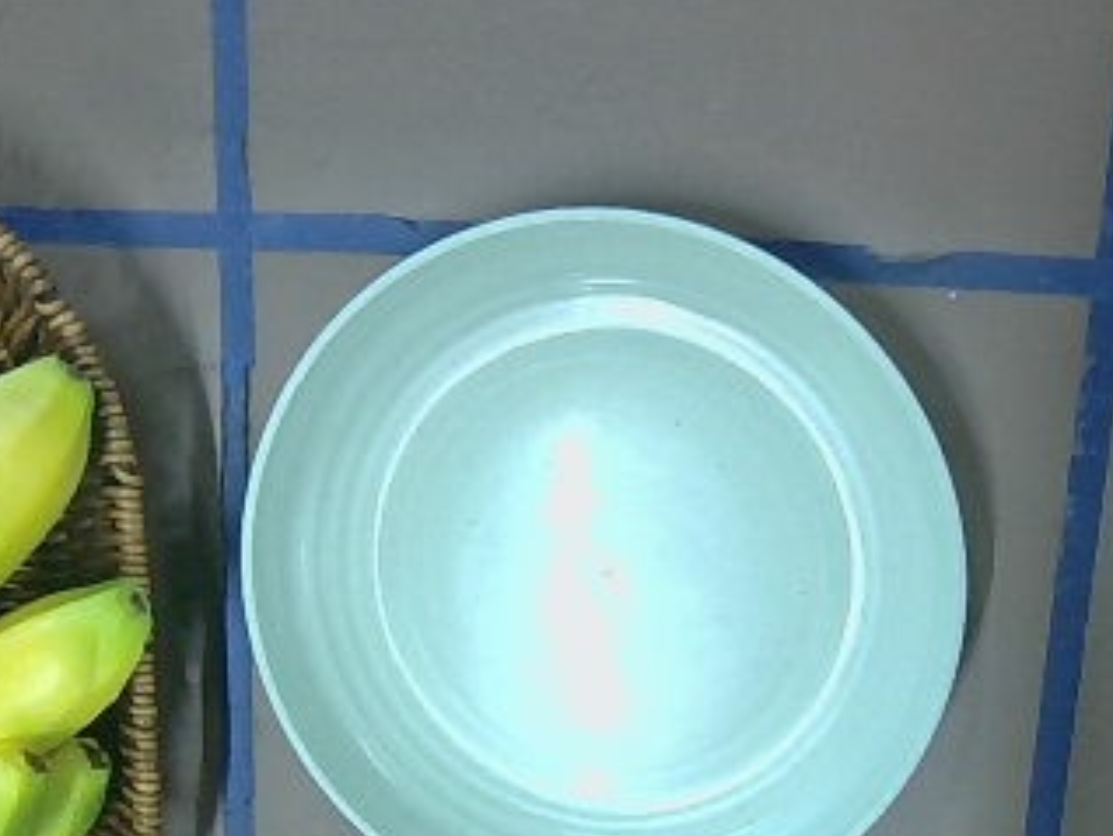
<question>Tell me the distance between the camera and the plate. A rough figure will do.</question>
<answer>0.45 m, roughly.</answer>
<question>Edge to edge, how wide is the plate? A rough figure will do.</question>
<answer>About 0.20 m.</answer>
